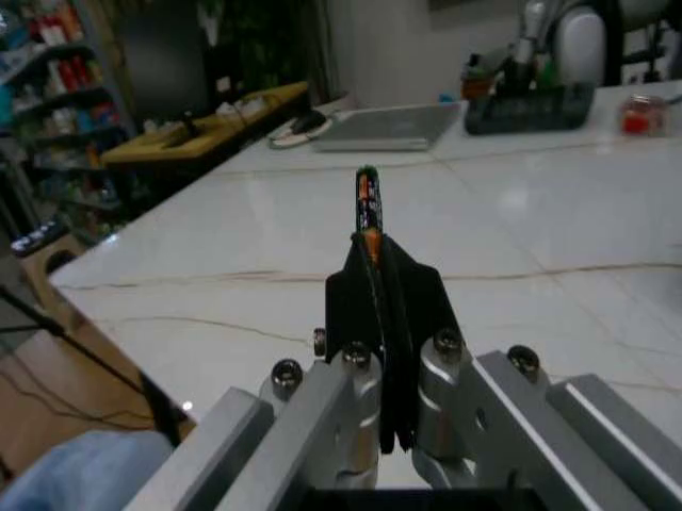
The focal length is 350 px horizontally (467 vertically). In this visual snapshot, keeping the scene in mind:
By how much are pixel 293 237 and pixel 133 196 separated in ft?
7.50

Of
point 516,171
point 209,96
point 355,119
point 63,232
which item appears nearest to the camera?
point 516,171

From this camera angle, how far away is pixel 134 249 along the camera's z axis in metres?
0.74

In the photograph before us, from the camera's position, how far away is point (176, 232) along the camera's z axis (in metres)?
0.74

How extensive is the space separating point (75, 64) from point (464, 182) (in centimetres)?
319.9

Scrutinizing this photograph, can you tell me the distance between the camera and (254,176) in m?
0.87

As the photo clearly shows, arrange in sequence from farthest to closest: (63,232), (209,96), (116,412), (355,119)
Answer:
(63,232), (116,412), (209,96), (355,119)

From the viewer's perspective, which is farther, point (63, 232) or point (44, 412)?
point (63, 232)

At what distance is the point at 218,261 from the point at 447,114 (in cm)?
53.3

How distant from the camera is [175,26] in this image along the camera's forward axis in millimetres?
1404

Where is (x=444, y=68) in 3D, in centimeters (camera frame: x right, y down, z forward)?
(78.2, -102.3, 247.0)

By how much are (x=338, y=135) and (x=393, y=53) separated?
2.11m

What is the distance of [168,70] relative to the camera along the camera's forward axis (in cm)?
146.7

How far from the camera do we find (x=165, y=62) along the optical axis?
57.82 inches

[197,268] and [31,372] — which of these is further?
[31,372]

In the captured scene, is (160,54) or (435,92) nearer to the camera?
(160,54)

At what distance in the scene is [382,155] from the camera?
72.1 cm

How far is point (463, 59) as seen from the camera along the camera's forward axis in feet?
7.78

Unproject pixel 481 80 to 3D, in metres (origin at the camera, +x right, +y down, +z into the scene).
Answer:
(0.873, -0.804, 2.065)

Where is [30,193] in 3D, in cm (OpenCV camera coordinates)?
(-330.6, -53.0, 371.0)

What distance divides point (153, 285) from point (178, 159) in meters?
1.06

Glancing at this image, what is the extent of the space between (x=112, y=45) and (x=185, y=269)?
109.77 inches

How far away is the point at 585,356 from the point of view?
28.0 centimetres
